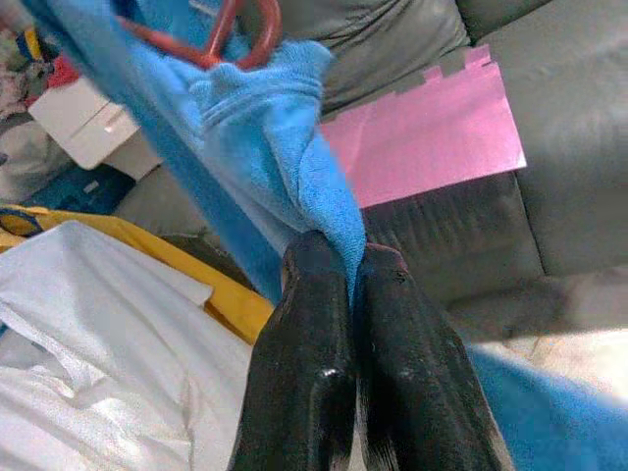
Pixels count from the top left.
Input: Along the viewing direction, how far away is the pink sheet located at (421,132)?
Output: 0.766m.
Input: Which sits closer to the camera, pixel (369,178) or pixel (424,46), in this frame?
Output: Pixel (369,178).
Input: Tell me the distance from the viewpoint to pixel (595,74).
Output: 0.592m.
